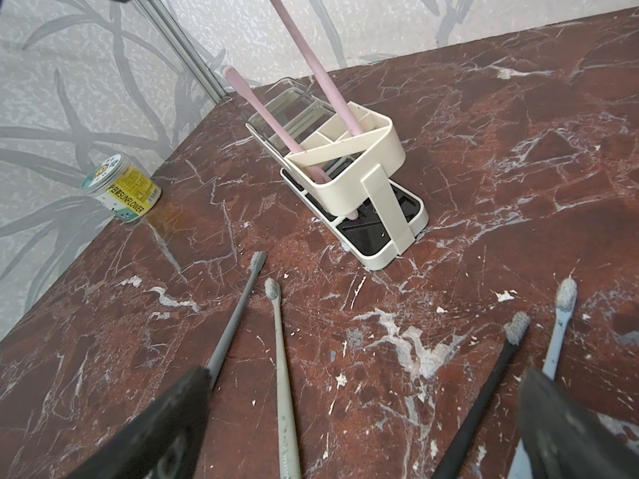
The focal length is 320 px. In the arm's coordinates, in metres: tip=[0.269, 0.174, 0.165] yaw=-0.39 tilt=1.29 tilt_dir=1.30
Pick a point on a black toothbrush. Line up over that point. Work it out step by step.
Black toothbrush: at (453, 461)
Where the gripper would land: (463, 471)
Error right in the picture ≈ -0.005 m
Error up in the picture ≈ 0.004 m
Picture right, in the arm's axes = (cos(yaw), sin(yaw)) = (cos(-0.39), sin(-0.39)) = (0.925, -0.380)
Picture up, in the arm's axes = (-sin(yaw), cos(yaw)) = (0.380, 0.925)
Move = error right × picture right + error up × picture up = -0.005 × (0.925, -0.380) + 0.004 × (0.380, 0.925) = (-0.003, 0.006) m
Target = tip + move = (0.269, 0.174) + (-0.003, 0.006) = (0.266, 0.180) m
Length of the move = √((-0.003)² + 0.006²) = 0.007 m
Lined up before the move (within 0.02 m)? 0.007 < 0.02, so yes
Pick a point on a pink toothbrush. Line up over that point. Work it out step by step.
Pink toothbrush: at (242, 85)
Where the gripper would land: (463, 471)
Error right in the picture ≈ -0.085 m
Error up in the picture ≈ 0.191 m
Picture right, in the arm's axes = (cos(yaw), sin(yaw)) = (cos(-0.39), sin(-0.39)) = (0.925, -0.380)
Picture up, in the arm's axes = (-sin(yaw), cos(yaw)) = (0.380, 0.925)
Move = error right × picture right + error up × picture up = -0.085 × (0.925, -0.380) + 0.191 × (0.380, 0.925) = (-0.006, 0.209) m
Target = tip + move = (0.269, 0.174) + (-0.006, 0.209) = (0.263, 0.383) m
Length of the move = √((-0.006)² + 0.209²) = 0.209 m
Lined up before the move (within 0.02 m)? 0.209 ≥ 0.02, so no
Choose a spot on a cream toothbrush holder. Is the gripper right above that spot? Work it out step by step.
Cream toothbrush holder: at (360, 161)
Where the gripper would land: (463, 471)
Error right in the picture ≈ -0.021 m
Error up in the picture ≈ 0.158 m
Picture right, in the arm's axes = (cos(yaw), sin(yaw)) = (cos(-0.39), sin(-0.39)) = (0.925, -0.380)
Picture up, in the arm's axes = (-sin(yaw), cos(yaw)) = (0.380, 0.925)
Move = error right × picture right + error up × picture up = -0.021 × (0.925, -0.380) + 0.158 × (0.380, 0.925) = (0.041, 0.154) m
Target = tip + move = (0.269, 0.174) + (0.041, 0.154) = (0.310, 0.328) m
Length of the move = √(0.041² + 0.154²) = 0.159 m
Lined up (within 0.02 m)? 0.159 ≥ 0.02, so no
